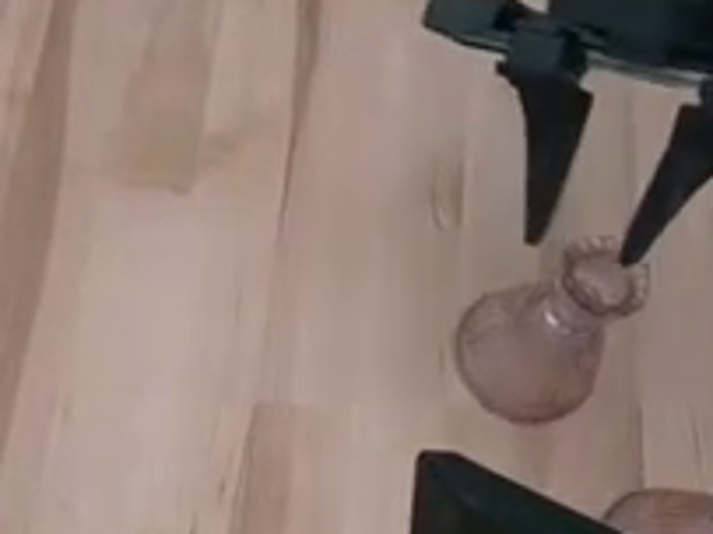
Operator: Roughly how far is the point at [208, 68] from the point at [507, 317] in the actual scene in cm?
Robot: Roughly 20.5 cm
Operator: What's the depth of the point at [690, 212] in this frame in cm?
Robot: Roughly 65.0 cm
Operator: What's the depth to the point at [230, 275] in cm?
Robot: Roughly 56.7 cm
Operator: So how far is the point at [616, 440] from the point at [230, 275] in cm?
Robot: Roughly 20.0 cm
Operator: Depth estimate for the point at [208, 68], please. I need it in cm.
Robot: Roughly 62.0 cm
